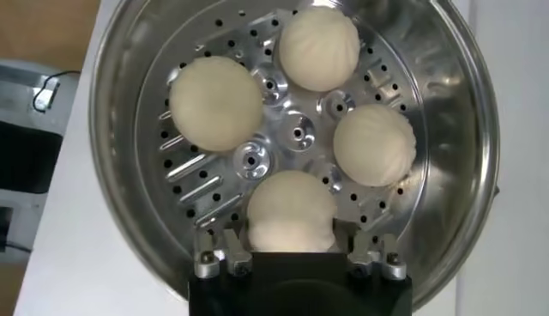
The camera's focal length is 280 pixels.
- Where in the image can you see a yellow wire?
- No yellow wire in view, so I can't say.
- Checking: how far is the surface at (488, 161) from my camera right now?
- Depth: 22.1 cm.
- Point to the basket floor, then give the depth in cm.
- (292, 133), 26.2 cm
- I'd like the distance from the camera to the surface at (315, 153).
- Depth: 26.4 cm.
